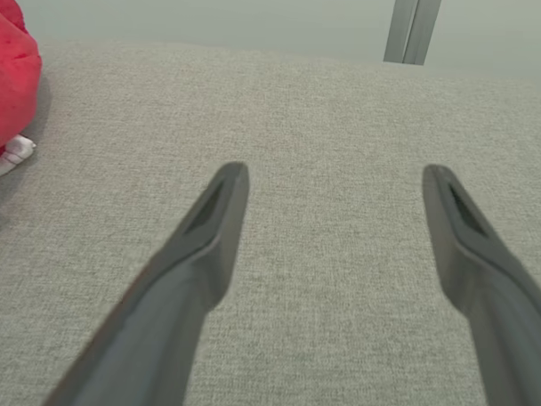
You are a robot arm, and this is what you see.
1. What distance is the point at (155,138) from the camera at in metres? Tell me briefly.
I'd say 0.299 meters.
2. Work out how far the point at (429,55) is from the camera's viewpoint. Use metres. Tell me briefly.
Its depth is about 0.721 meters.
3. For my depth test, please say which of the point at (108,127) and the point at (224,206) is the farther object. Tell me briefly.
The farther one is the point at (108,127).
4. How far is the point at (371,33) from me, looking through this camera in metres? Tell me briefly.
It's 0.705 meters away.
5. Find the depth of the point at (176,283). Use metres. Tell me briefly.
Looks like 0.076 meters.
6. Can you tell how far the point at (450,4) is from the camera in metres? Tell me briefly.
Looks like 0.662 meters.
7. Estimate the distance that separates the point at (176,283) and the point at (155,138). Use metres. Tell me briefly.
I get 0.238 meters.
